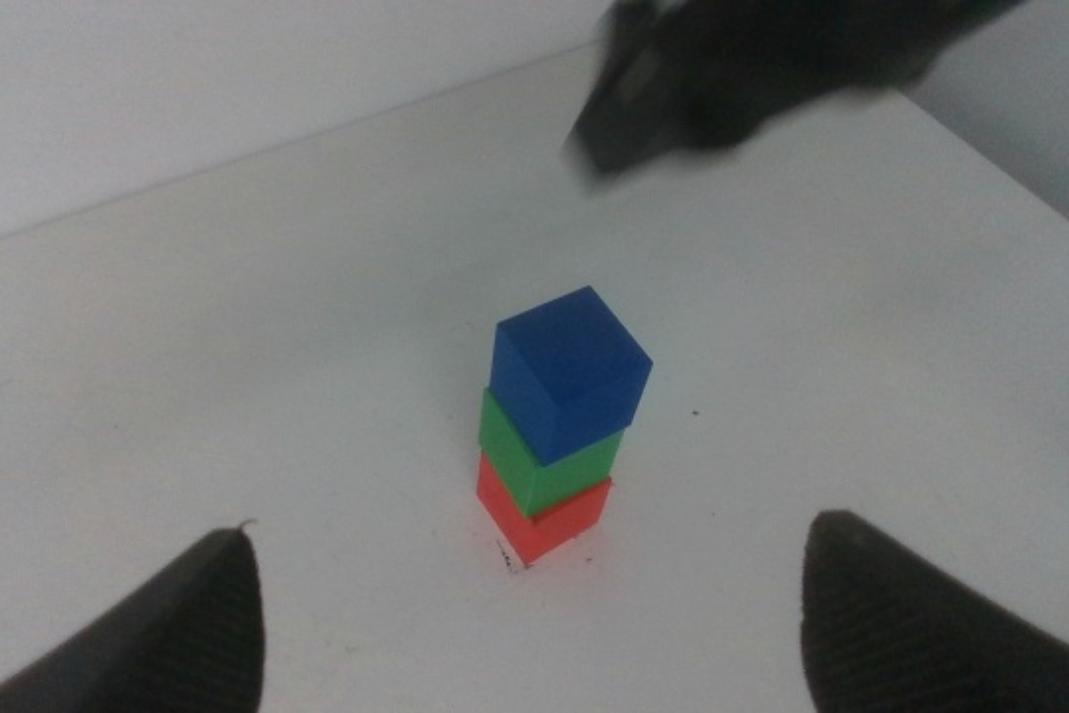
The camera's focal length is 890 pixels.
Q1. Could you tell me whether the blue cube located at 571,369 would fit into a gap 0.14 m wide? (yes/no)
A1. yes

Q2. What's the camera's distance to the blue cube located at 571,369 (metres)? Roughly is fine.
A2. 0.38 m

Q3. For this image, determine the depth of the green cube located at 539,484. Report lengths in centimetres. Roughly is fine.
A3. 42 cm

